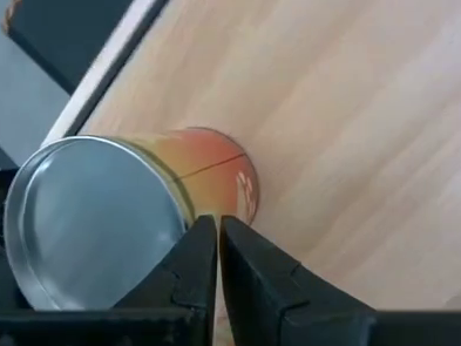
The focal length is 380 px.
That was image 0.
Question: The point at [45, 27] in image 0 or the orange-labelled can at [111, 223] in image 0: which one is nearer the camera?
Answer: the orange-labelled can at [111, 223] in image 0

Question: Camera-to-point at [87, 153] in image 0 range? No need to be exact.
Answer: 12 cm

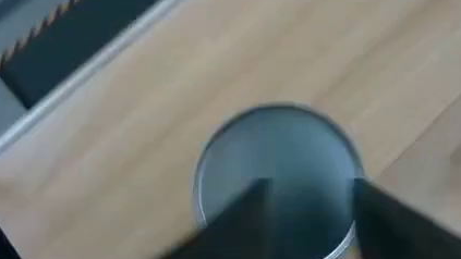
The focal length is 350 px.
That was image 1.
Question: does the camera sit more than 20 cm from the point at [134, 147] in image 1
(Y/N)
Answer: Y

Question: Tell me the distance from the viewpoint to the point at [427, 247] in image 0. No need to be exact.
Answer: 18 cm

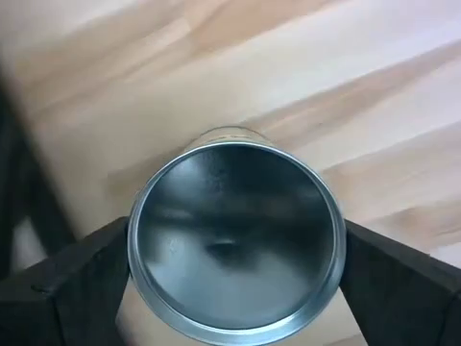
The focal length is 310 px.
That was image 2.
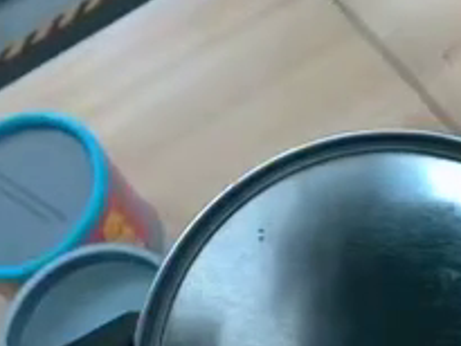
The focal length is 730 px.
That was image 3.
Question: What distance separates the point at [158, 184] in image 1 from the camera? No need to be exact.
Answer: 25 cm

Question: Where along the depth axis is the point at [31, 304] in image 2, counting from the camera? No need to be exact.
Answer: 5 cm

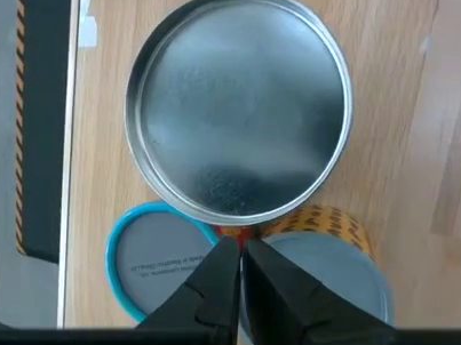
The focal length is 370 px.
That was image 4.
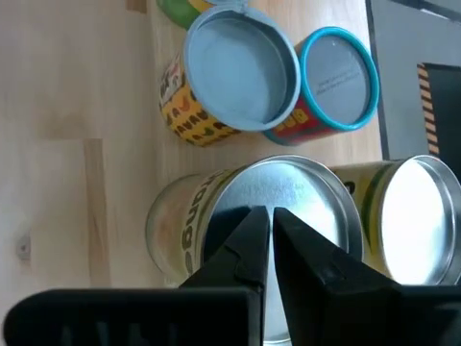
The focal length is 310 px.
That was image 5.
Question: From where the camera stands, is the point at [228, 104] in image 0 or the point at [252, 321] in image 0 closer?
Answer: the point at [252, 321] in image 0

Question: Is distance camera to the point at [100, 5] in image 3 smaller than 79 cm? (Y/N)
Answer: N

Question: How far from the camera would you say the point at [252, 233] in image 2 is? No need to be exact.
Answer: 10 cm

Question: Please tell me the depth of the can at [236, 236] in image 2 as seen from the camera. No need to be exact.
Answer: 11 cm

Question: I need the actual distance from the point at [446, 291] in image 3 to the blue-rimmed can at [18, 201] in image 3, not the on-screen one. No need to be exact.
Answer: 19 cm

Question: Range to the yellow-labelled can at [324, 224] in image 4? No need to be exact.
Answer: 16 cm

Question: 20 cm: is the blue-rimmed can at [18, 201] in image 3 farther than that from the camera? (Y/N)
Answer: Y

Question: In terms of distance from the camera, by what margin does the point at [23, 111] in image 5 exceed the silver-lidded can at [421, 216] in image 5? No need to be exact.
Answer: 6 cm

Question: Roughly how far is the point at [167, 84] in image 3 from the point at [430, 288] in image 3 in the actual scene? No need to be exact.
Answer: 25 cm

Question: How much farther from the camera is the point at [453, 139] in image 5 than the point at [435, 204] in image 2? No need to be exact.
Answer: 155 cm

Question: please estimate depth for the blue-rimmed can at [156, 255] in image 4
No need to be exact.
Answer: 17 cm

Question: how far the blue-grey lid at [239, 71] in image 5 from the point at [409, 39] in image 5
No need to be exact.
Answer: 193 cm

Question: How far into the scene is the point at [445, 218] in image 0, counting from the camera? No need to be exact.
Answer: 18 cm

